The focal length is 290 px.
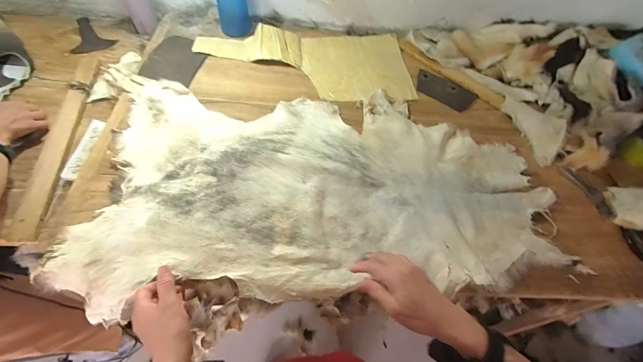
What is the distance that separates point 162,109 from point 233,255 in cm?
38.3

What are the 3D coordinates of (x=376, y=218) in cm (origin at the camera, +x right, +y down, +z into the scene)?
(10.6, 7.2, 55.0)

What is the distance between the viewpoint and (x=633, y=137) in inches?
27.01

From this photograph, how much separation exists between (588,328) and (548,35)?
138.9cm

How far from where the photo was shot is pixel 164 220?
1.640ft

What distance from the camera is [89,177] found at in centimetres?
54.0

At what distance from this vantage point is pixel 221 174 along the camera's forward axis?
1.874 ft

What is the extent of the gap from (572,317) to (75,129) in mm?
1645

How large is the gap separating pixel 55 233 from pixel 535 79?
1149 millimetres

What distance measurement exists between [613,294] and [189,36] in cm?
113.4

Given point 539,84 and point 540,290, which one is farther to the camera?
point 539,84

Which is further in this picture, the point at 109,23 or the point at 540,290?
the point at 109,23

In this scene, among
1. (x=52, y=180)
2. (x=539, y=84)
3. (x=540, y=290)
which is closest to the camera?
(x=540, y=290)

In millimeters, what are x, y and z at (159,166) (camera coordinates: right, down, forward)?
(-316, -27, 556)

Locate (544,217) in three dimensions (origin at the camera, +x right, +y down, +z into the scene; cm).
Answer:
(46.5, 7.6, 59.3)

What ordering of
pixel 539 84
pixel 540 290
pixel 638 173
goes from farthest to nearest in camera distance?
pixel 539 84, pixel 638 173, pixel 540 290

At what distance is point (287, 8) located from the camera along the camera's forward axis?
2.751ft

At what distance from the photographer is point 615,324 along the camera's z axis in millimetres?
1228

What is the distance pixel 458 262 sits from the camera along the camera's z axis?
508mm

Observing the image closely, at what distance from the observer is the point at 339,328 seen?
1.32 metres

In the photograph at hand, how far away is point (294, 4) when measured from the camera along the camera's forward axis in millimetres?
826

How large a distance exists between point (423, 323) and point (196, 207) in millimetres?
414
